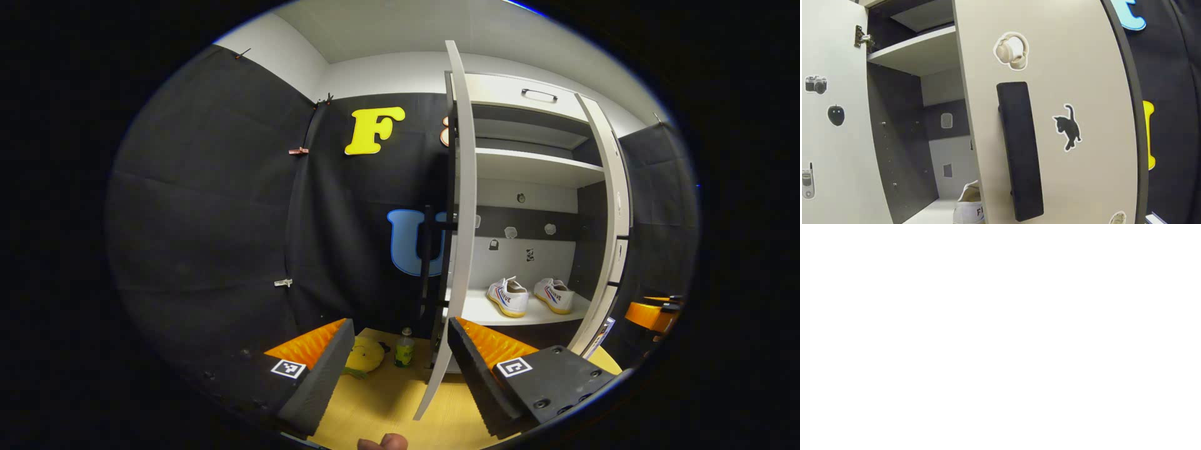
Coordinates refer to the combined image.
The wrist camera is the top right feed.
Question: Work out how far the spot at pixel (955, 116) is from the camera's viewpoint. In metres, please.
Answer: 0.693

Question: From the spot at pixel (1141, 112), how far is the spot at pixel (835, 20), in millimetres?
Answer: 592

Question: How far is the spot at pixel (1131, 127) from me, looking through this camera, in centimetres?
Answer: 32.3

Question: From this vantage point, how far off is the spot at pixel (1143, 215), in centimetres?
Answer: 30.8

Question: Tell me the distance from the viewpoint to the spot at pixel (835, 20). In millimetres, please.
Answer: 342

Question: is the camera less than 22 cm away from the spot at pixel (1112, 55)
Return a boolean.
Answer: false

